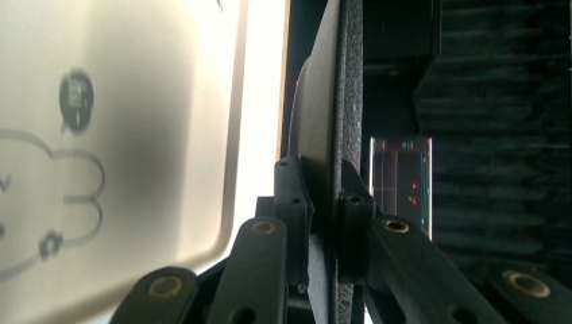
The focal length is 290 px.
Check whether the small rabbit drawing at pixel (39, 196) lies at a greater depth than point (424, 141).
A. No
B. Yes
A. No

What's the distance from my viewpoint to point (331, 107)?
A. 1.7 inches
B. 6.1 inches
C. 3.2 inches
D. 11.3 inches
C. 3.2 inches

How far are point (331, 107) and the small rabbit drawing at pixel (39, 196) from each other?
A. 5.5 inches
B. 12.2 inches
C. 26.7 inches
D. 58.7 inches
A. 5.5 inches

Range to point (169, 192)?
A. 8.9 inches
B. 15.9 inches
A. 8.9 inches

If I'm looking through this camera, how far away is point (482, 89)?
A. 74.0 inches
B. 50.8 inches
A. 74.0 inches

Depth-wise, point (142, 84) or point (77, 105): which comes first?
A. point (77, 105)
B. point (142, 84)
A. point (77, 105)

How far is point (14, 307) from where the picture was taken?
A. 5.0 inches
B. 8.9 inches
A. 5.0 inches

